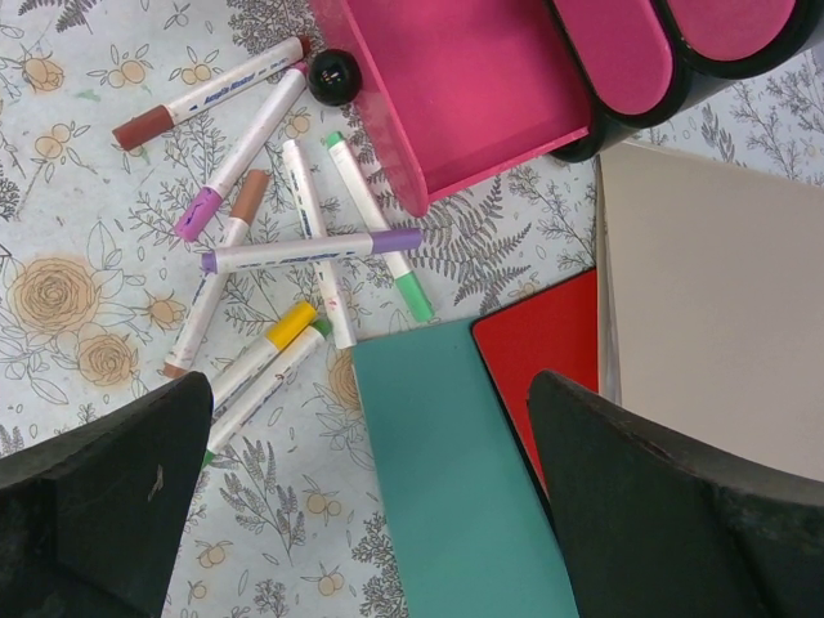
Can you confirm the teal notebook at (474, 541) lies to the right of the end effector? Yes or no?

Yes.

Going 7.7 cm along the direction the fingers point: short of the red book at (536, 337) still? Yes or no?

Yes.

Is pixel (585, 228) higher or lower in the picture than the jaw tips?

Higher.

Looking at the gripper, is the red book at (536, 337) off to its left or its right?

right

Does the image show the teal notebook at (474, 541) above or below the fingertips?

Below.

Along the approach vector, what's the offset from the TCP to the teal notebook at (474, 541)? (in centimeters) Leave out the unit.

2.9

